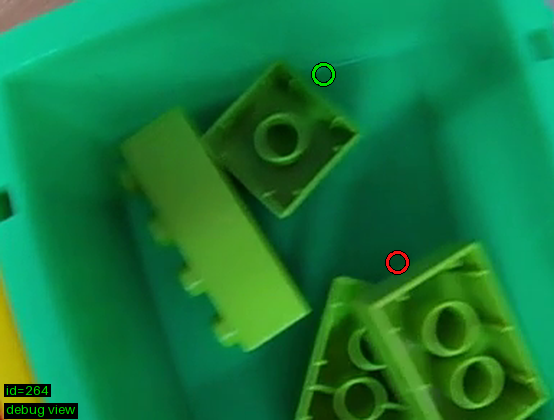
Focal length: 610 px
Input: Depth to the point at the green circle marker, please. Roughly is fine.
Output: about 186 millimeters
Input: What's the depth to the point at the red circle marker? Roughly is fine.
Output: about 182 millimeters
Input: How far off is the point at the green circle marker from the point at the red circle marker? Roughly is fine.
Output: about 63 millimeters
